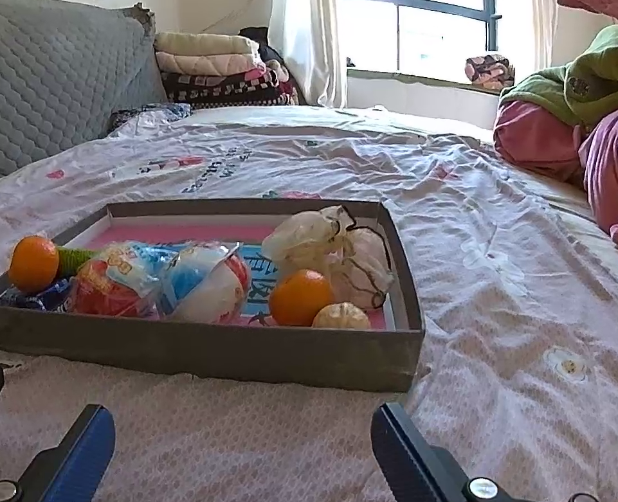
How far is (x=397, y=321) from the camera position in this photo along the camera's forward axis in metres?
0.238

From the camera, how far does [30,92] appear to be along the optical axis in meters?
0.865

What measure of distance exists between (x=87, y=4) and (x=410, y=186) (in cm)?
163.4

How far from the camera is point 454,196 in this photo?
0.530m

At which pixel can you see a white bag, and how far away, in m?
[334,252], 0.266 m

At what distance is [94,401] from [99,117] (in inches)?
52.78

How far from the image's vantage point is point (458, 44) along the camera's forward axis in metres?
3.087

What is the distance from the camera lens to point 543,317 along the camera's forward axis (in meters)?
0.263

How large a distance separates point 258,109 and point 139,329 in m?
1.577

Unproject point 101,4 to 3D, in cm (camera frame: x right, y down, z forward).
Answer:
(-95.3, -128.7, 149.7)

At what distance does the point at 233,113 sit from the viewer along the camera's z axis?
150.4 cm

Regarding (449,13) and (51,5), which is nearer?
(51,5)

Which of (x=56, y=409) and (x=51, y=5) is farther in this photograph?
(x=51, y=5)

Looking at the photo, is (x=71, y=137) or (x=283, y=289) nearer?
(x=283, y=289)

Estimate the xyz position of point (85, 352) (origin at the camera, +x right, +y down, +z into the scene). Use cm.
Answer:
(-13.4, 5.9, 20.5)

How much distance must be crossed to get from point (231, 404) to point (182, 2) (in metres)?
3.089

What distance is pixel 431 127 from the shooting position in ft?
4.350

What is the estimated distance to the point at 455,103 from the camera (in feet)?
8.932
